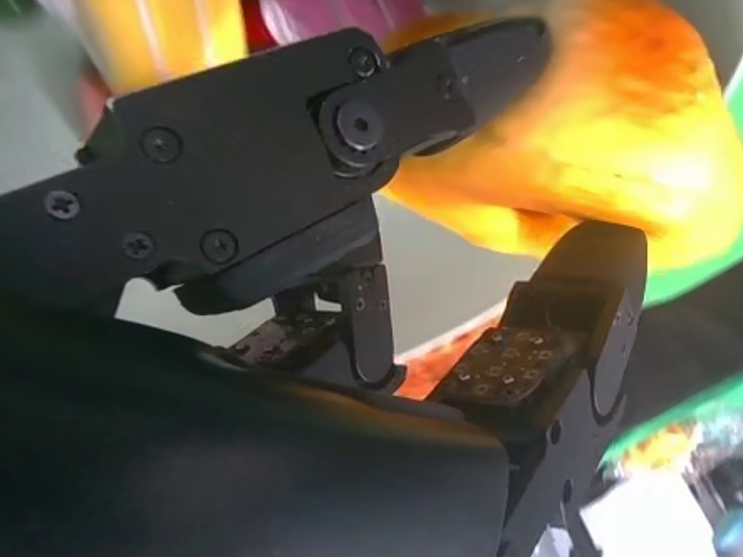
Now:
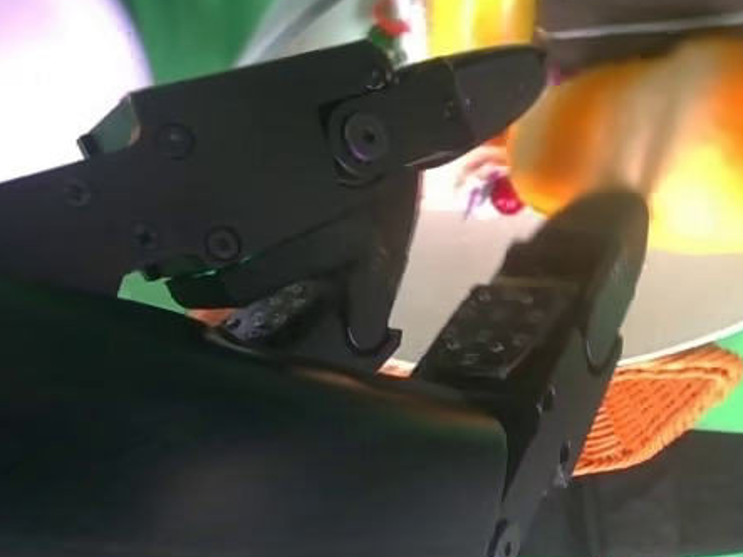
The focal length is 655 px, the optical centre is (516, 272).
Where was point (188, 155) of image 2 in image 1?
on the gripper
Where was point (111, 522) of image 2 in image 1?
on the gripper
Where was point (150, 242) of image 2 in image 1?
on the gripper
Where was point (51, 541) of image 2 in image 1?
on the gripper
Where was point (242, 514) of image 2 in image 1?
on the gripper
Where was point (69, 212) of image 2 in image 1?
on the gripper
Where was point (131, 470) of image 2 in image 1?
on the gripper
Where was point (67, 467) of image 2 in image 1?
on the gripper
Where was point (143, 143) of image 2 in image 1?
on the gripper
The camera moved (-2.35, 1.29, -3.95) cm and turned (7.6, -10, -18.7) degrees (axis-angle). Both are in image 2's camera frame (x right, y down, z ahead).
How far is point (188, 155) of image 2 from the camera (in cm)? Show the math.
Match in image 1: it moves with the camera, so can't triangulate
Depth ~ 9.2 cm
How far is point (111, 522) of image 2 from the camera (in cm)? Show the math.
Match in image 1: it moves with the camera, so can't triangulate
Depth ~ 6.2 cm
